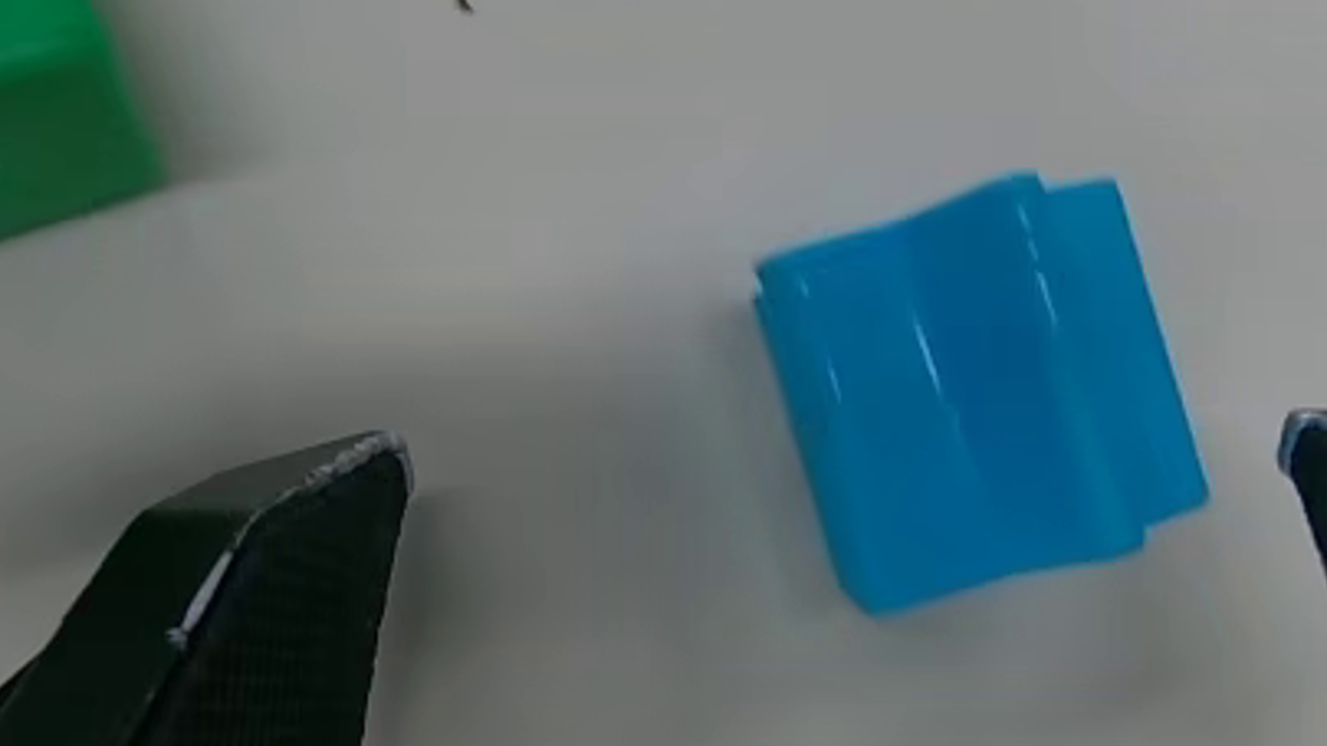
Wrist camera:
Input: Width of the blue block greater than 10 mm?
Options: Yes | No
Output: Yes
